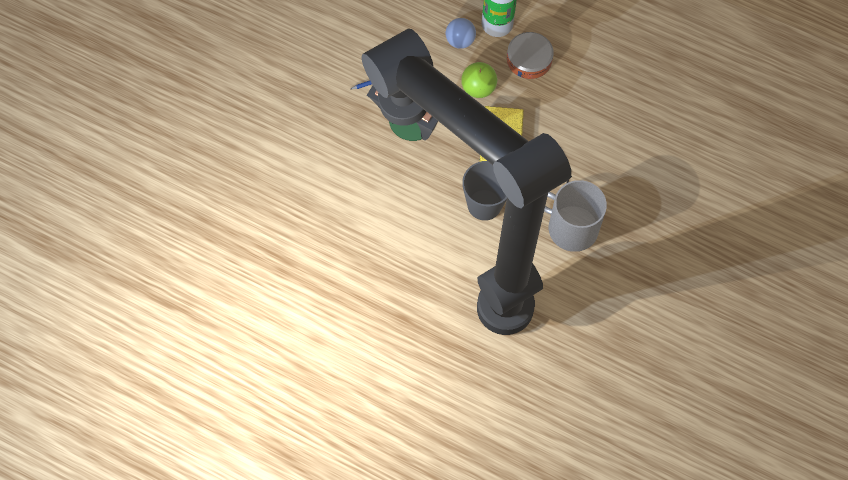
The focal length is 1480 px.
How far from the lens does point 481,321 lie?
100.24 inches

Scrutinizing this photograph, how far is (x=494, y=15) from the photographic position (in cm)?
271.4

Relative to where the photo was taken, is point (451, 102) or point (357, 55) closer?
point (451, 102)

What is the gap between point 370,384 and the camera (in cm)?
250.6

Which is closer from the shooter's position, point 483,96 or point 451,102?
point 451,102

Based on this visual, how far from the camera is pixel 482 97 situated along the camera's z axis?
270.4 centimetres

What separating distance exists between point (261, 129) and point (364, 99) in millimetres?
197

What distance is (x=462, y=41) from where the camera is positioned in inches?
107.37

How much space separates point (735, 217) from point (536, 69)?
17.71 inches

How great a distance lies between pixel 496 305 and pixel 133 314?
2.066 feet

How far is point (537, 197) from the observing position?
2045 millimetres

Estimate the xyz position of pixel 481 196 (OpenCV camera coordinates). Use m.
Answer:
(0.103, -0.078, 2.644)

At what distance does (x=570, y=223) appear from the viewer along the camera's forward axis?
2.627 metres

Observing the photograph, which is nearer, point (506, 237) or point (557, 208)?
point (506, 237)

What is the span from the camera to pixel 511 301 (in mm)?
2421

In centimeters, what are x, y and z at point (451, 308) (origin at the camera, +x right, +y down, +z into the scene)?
(4.8, 11.9, 256.3)

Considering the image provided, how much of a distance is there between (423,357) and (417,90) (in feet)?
1.823
